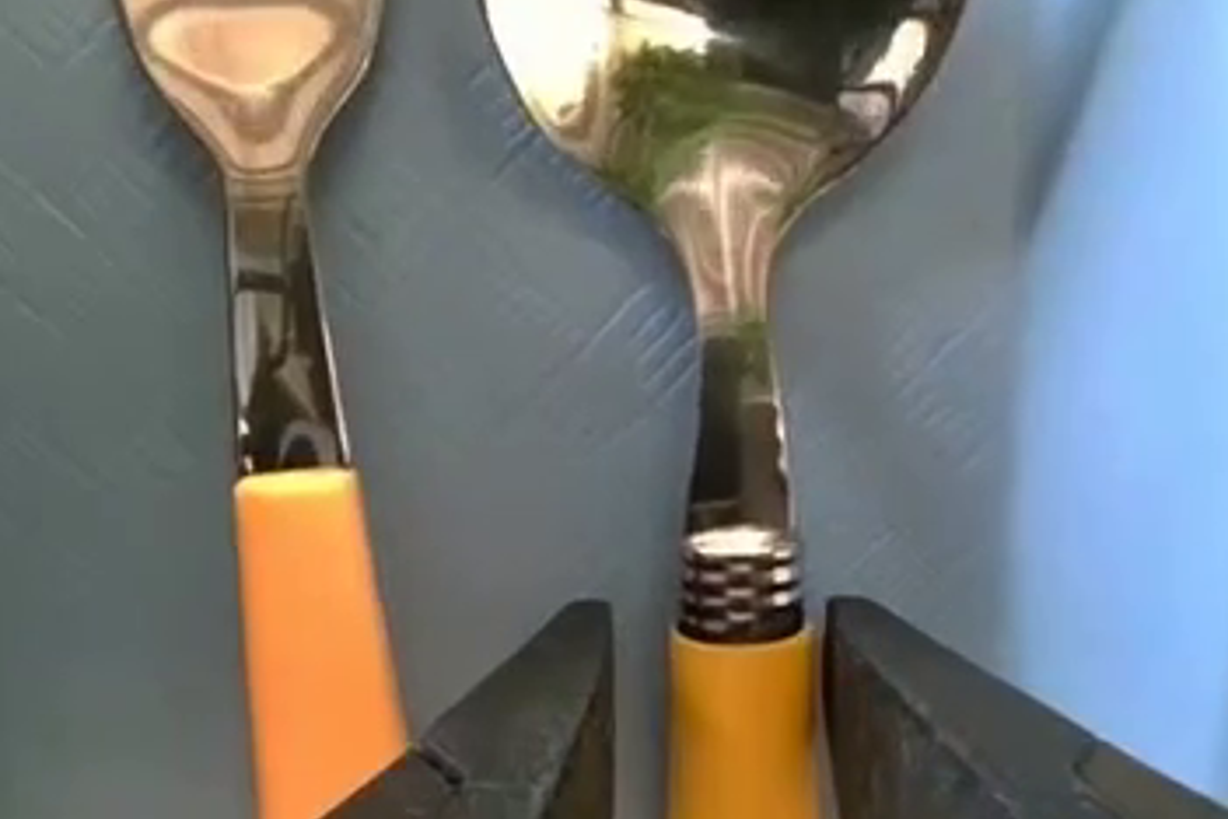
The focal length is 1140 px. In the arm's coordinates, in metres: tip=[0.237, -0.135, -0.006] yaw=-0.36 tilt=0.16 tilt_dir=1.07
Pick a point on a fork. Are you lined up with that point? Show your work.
Fork: at (260, 208)
Where the gripper would land: (731, 643)
Offset right in the picture ≈ -0.042 m
Offset up in the picture ≈ 0.041 m
Picture right, in the arm's axes = (cos(yaw), sin(yaw)) = (cos(-0.36), sin(-0.36)) = (0.936, -0.352)
Picture up, in the arm's axes = (-sin(yaw), cos(yaw)) = (0.352, 0.936)
Move = offset right × picture right + offset up × picture up = -0.042 × (0.936, -0.352) + 0.041 × (0.352, 0.936) = (-0.025, 0.053) m
New position = tip + move = (0.237, -0.135) + (-0.025, 0.053) = (0.212, -0.082) m
Length of the move = √((-0.025)² + 0.053²) = 0.059 m
Lined up (within 0.02 m)? 0.059 ≥ 0.02, so no
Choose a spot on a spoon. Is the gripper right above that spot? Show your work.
Spoon: at (715, 138)
Where the gripper would land: (731, 643)
Offset right in the picture ≈ -0.003 m
Offset up in the picture ≈ 0.047 m
Picture right, in the arm's axes = (cos(yaw), sin(yaw)) = (cos(-0.36), sin(-0.36)) = (0.936, -0.352)
Picture up, in the arm's axes = (-sin(yaw), cos(yaw)) = (0.352, 0.936)
Move = offset right × picture right + offset up × picture up = -0.003 × (0.936, -0.352) + 0.047 × (0.352, 0.936) = (0.014, 0.045) m
New position = tip + move = (0.237, -0.135) + (0.014, 0.045) = (0.251, -0.090) m
Length of the move = √(0.014² + 0.045²) = 0.047 m
Lined up (within 0.02 m)? 0.047 ≥ 0.02, so no
